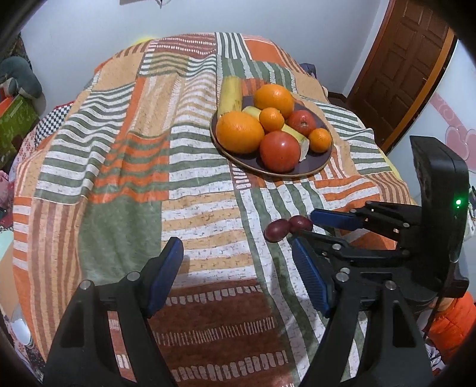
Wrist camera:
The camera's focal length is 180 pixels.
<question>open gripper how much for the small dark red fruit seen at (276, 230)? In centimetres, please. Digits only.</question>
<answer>2.0</answer>
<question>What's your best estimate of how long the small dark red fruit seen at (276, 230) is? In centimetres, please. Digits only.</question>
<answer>2.8</answer>
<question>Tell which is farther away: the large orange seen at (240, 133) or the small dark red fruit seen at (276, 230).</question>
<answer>large orange</answer>
